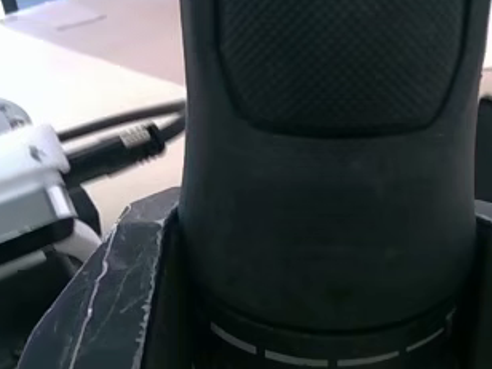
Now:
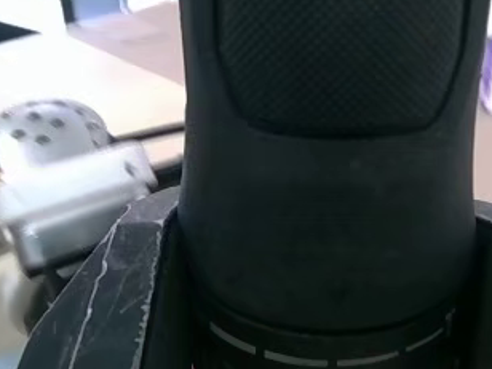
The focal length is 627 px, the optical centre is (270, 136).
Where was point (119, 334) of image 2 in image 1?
on the gripper
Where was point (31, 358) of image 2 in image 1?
on the gripper
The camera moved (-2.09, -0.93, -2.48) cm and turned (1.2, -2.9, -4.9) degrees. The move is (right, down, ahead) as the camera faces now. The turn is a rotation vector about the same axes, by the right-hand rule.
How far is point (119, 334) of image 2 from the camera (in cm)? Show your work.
Same point in image 1: it moves with the camera, so can't triangulate
Depth ≈ 6.1 cm
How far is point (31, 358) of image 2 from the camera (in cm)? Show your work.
Same point in image 1: it moves with the camera, so can't triangulate
Depth ≈ 6.0 cm
